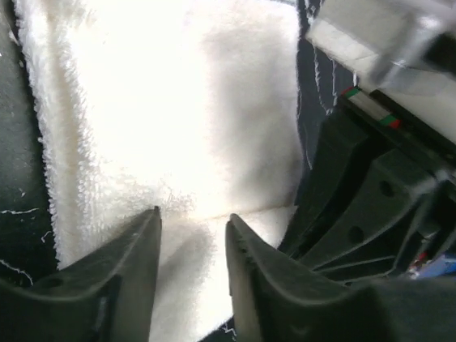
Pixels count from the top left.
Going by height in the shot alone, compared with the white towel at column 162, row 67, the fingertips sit lower.
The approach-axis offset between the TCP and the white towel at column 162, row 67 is 44 millimeters.
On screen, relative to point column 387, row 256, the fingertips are higher.
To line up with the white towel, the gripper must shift left.
